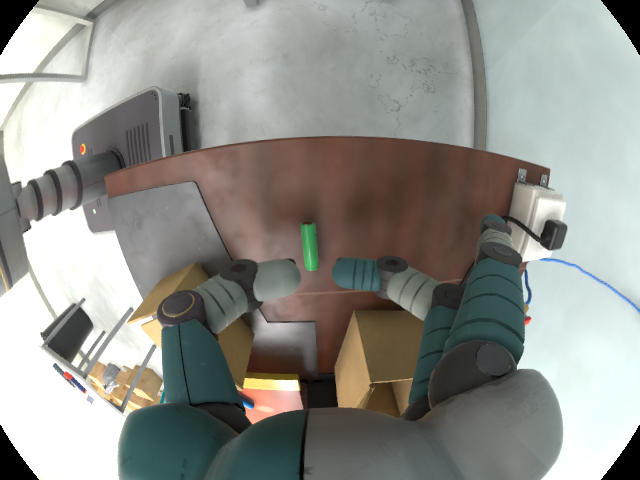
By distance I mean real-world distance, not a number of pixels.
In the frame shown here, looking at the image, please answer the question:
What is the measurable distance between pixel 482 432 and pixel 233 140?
1019mm

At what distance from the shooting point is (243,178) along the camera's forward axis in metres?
0.196

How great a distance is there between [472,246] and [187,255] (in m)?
0.346

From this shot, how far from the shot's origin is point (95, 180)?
1.485 feet

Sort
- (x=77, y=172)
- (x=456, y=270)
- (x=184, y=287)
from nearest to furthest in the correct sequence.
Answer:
(x=184, y=287)
(x=456, y=270)
(x=77, y=172)

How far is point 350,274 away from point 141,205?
23.9cm

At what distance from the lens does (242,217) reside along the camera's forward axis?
0.695 ft

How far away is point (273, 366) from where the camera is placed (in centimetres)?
31.4

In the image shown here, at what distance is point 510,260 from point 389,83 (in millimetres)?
968

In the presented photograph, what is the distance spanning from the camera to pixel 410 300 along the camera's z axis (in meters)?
0.138

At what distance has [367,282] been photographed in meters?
0.163

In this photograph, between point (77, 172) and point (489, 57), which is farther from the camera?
point (489, 57)

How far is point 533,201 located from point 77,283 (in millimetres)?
2732

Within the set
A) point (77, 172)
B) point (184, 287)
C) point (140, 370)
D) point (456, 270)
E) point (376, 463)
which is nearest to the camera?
point (376, 463)

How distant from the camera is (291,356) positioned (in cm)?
30.2

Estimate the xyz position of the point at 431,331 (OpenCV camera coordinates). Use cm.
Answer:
(6.1, 5.0, 10.4)

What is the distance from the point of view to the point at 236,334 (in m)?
0.240

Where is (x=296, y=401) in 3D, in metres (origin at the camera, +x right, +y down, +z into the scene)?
(-0.038, 0.262, 0.294)

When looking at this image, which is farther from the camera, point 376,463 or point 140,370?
point 140,370

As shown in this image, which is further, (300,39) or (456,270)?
(300,39)

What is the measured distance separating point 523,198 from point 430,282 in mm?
196

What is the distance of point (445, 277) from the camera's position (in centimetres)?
25.5

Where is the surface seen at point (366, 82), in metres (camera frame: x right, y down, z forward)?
(0.194, -0.656, 0.752)
